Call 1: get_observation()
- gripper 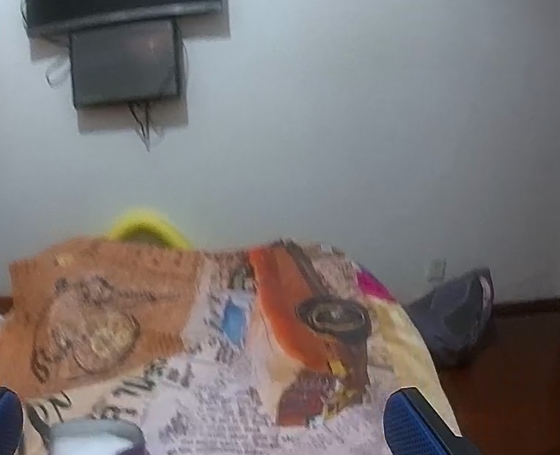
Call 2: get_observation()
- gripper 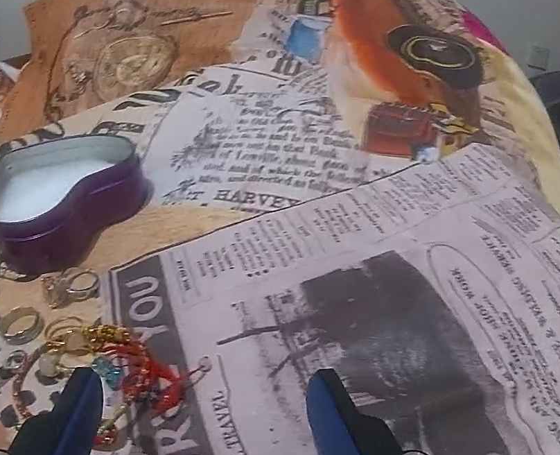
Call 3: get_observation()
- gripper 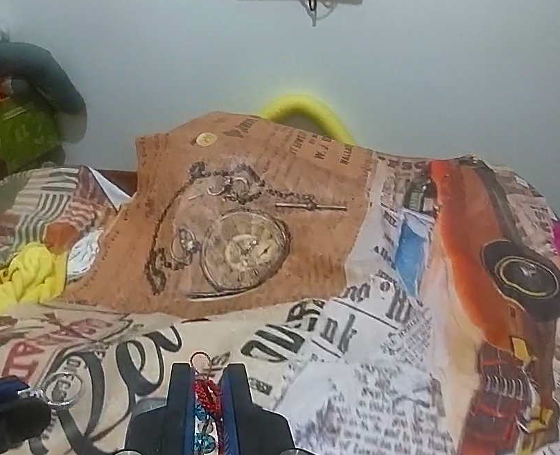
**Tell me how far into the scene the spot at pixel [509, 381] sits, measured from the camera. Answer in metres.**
0.35 m

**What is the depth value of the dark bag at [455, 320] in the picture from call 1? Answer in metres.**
1.50 m

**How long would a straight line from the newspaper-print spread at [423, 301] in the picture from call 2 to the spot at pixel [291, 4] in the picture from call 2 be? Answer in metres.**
0.65 m

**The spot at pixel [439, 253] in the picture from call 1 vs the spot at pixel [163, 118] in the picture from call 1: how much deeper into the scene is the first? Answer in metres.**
0.28 m

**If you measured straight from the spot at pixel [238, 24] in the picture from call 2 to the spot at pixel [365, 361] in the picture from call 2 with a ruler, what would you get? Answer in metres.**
0.50 m

